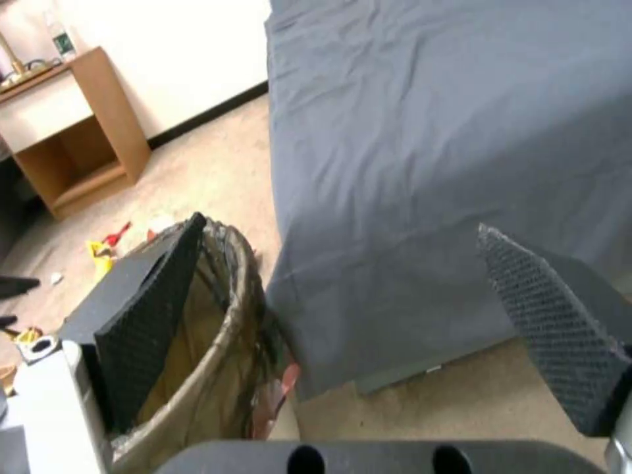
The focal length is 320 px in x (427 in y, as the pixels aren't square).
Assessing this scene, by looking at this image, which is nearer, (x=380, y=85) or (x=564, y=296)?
(x=564, y=296)

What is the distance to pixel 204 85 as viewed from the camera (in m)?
1.60

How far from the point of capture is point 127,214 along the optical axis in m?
1.24

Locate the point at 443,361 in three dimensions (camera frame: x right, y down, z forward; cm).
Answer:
(18.8, 13.9, 47.1)

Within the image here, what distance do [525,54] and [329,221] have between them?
0.912 feet

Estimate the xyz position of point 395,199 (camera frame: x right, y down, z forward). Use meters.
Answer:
(0.076, -0.027, 0.306)

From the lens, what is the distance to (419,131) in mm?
332

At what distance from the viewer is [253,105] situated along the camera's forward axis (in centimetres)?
162.9

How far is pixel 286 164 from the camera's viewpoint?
37.5 centimetres

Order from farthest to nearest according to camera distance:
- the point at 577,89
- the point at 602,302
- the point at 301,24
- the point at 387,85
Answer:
the point at 301,24, the point at 387,85, the point at 577,89, the point at 602,302

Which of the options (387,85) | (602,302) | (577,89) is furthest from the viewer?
(387,85)

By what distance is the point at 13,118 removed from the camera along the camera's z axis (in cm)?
120.5

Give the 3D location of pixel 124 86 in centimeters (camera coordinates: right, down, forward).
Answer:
(-93.9, -54.9, 153.0)

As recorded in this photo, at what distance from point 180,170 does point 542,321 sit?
1.46 meters

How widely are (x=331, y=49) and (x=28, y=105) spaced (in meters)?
1.27

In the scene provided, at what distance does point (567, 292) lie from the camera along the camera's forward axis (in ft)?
0.25

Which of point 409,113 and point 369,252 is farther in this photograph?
point 409,113

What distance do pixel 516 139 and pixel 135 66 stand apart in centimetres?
169.1

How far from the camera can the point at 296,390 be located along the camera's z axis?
37.6cm

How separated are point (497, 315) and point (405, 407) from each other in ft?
0.56

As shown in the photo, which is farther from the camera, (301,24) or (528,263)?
(301,24)

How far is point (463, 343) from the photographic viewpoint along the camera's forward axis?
37.1 cm

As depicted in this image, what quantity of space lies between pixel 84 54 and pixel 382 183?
1522mm
